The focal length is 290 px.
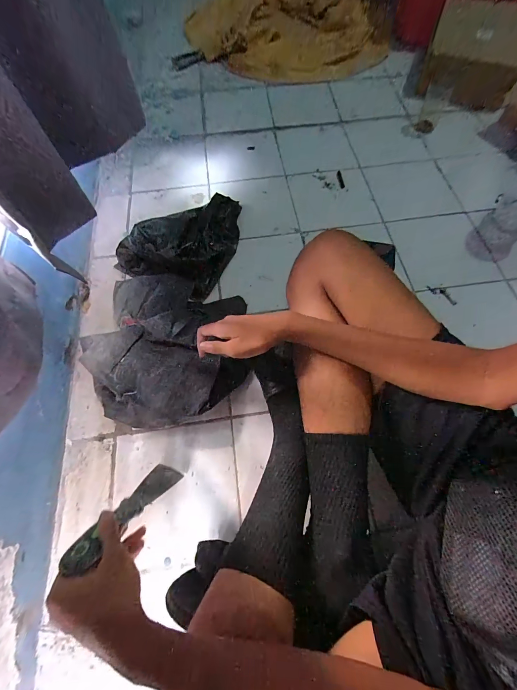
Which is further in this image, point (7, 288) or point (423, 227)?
point (423, 227)

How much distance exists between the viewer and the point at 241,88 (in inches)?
35.10

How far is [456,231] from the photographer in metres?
0.723

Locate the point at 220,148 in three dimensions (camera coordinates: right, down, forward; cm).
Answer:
(-11.0, -56.0, 84.6)

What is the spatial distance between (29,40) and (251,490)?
101.5 centimetres

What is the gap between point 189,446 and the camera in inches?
19.56

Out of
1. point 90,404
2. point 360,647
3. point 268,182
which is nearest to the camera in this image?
point 360,647

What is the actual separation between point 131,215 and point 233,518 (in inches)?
28.37

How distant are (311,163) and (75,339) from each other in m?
0.945

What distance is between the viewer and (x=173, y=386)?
489 mm

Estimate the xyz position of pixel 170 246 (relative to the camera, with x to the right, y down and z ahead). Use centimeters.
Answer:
(-17.9, -20.0, 60.0)

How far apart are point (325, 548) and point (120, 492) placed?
0.324m

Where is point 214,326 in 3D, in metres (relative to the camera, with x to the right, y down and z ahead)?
(-0.062, -0.026, 0.416)

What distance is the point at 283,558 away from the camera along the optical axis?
0.360 metres

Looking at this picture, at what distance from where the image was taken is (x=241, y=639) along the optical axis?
0.902 feet

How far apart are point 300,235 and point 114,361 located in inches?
18.76

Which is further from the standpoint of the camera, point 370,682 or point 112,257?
point 112,257

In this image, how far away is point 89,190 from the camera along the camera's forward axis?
0.731m

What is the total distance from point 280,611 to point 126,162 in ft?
3.337

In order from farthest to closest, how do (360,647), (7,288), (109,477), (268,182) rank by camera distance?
(268,182)
(109,477)
(7,288)
(360,647)

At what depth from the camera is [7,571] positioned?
0.365 m

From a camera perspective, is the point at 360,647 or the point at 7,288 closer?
the point at 360,647

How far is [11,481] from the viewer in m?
0.406
